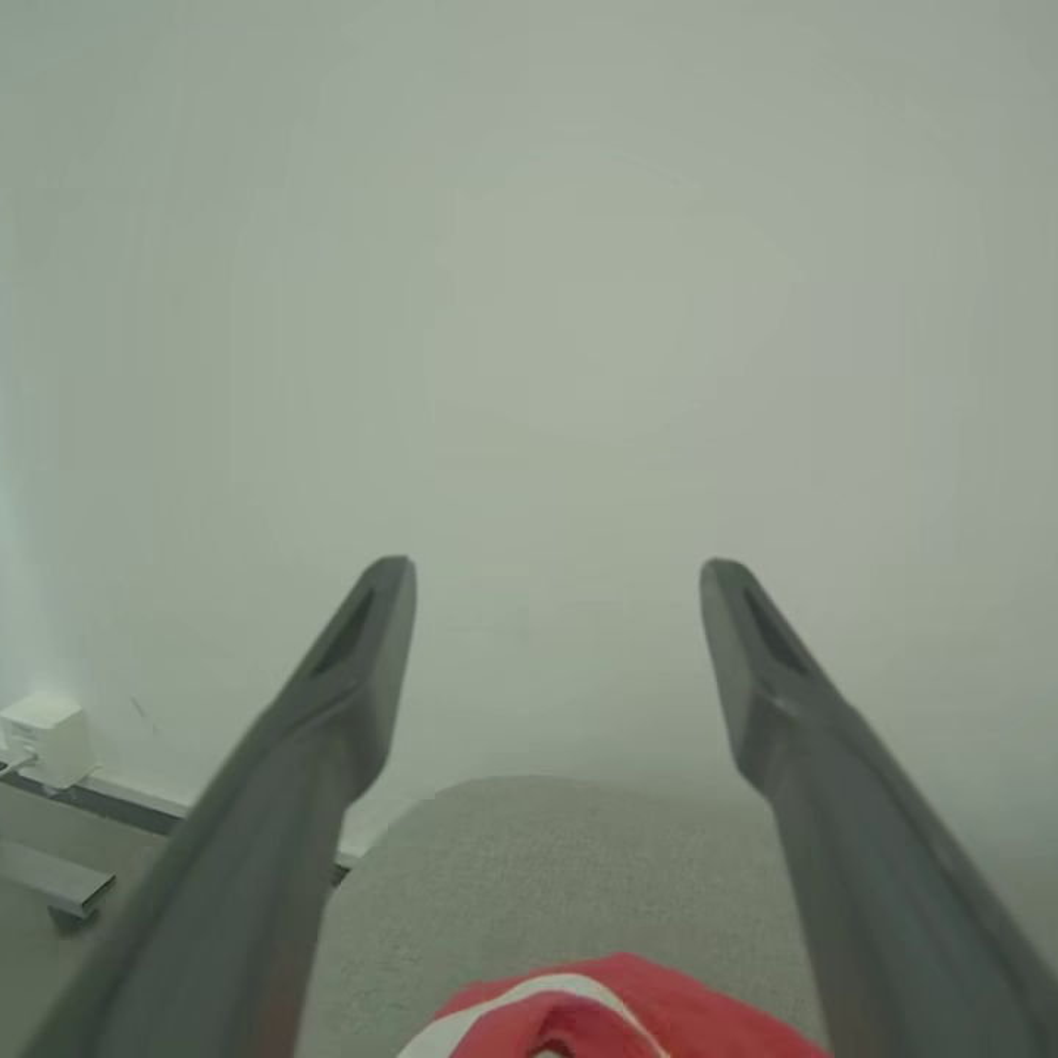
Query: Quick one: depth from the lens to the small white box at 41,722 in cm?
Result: About 80 cm
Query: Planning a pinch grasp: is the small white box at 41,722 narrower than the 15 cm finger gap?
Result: Yes
